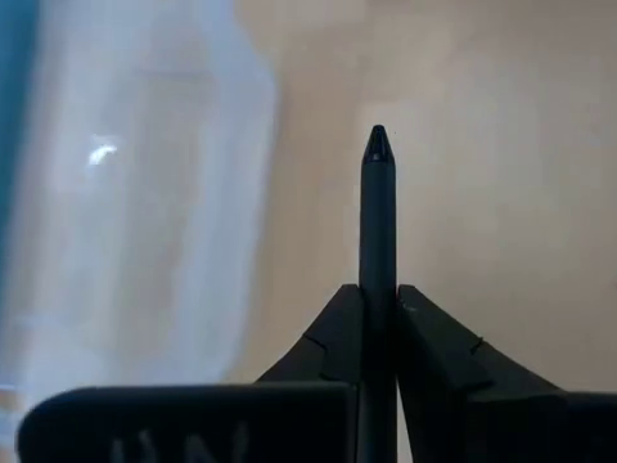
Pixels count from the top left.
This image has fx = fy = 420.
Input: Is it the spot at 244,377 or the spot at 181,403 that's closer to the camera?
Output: When the spot at 244,377 and the spot at 181,403 are compared by distance to the camera, the closer is the spot at 181,403.
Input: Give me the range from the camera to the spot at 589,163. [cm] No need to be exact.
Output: The z-distance from the camera to the spot at 589,163 is 17 cm.
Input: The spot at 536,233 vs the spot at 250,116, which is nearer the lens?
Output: Of the spot at 250,116 and the spot at 536,233, the one nearer the lens is the spot at 536,233.
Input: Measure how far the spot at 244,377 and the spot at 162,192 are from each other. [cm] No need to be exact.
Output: In the real scene, the spot at 244,377 and the spot at 162,192 are separated by 12 cm, point to point.
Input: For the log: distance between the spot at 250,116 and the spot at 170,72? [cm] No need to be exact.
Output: A string stretched from the spot at 250,116 to the spot at 170,72 would measure 7 cm.
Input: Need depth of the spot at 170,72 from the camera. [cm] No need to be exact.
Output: The z-distance from the camera to the spot at 170,72 is 27 cm.
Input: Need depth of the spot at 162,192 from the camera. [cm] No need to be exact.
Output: The distance from the camera to the spot at 162,192 comes out to 26 cm.
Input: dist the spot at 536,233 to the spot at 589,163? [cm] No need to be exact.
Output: The spot at 536,233 and the spot at 589,163 are 4 cm apart.
